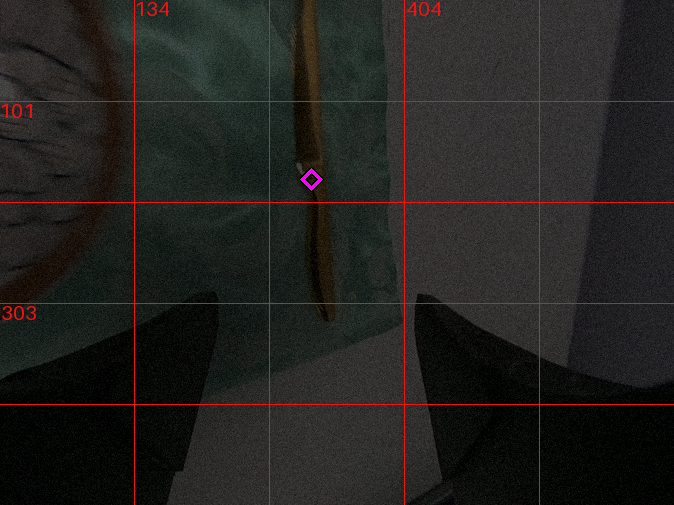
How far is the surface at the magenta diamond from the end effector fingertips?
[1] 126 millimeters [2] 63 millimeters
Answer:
[1]
